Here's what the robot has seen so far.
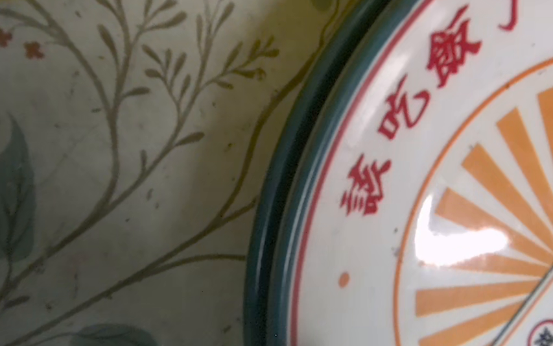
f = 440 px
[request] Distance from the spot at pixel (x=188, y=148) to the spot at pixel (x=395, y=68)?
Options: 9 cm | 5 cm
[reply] 5 cm
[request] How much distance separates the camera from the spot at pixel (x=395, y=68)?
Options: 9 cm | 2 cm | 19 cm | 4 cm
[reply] 9 cm
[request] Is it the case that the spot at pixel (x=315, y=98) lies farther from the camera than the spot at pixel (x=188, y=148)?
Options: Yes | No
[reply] No
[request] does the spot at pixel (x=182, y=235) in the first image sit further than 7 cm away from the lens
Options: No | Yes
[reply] Yes
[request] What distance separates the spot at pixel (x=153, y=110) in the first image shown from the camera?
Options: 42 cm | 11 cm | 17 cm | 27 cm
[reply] 11 cm
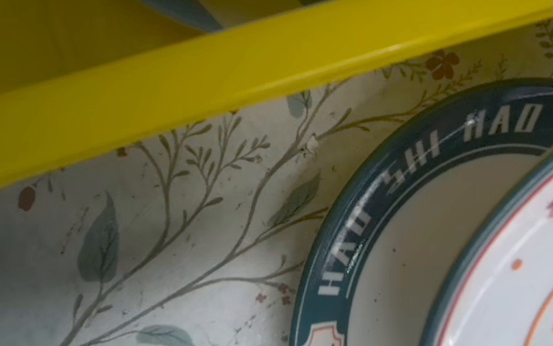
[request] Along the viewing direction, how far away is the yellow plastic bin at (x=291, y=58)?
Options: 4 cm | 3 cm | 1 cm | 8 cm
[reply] 8 cm
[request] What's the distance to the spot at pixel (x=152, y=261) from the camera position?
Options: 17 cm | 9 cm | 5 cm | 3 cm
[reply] 17 cm
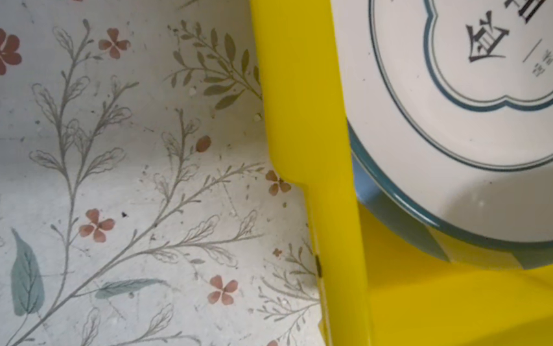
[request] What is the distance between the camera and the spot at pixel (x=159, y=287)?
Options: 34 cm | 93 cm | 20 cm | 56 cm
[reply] 20 cm
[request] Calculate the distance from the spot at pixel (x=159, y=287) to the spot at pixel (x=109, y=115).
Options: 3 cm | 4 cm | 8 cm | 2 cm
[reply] 8 cm
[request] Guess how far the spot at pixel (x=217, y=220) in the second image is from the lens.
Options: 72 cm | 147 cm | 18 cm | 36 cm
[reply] 18 cm
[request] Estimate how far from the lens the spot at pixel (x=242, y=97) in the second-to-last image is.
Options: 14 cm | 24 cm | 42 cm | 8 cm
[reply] 8 cm
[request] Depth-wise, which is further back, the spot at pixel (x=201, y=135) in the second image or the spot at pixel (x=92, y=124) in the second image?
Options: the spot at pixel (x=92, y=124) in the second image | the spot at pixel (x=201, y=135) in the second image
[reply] the spot at pixel (x=201, y=135) in the second image
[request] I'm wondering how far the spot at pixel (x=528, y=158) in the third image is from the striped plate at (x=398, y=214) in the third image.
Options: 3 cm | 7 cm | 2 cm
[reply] 7 cm
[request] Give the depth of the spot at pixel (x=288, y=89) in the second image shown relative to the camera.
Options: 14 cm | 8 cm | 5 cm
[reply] 8 cm
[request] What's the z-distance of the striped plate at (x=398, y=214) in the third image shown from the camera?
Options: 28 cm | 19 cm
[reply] 19 cm
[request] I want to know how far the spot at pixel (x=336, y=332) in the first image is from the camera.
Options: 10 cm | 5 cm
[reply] 10 cm
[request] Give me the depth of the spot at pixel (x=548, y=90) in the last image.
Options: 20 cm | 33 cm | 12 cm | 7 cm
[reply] 20 cm
